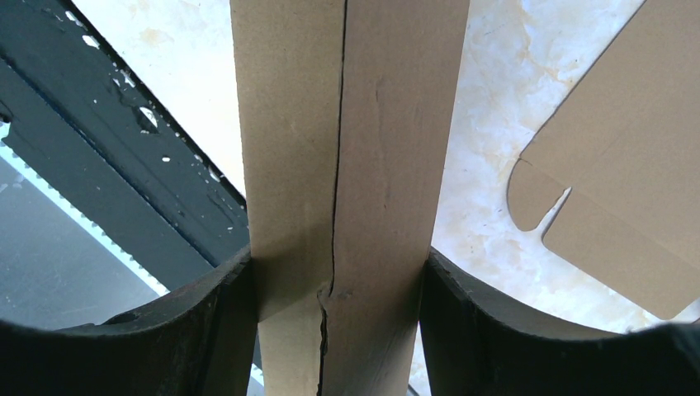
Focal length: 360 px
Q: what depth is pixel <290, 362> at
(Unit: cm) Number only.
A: 11.9
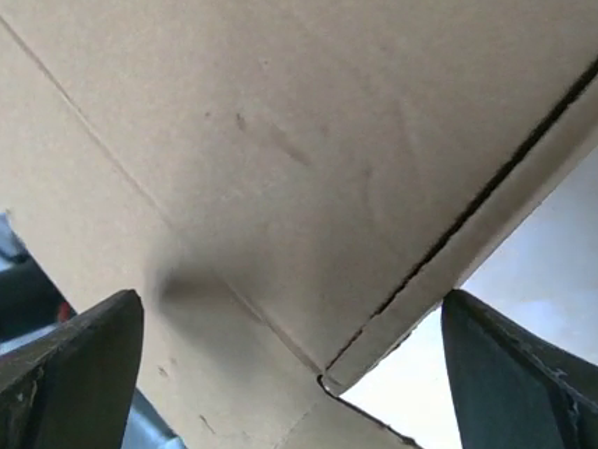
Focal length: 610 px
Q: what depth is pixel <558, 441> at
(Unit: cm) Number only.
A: 8.2
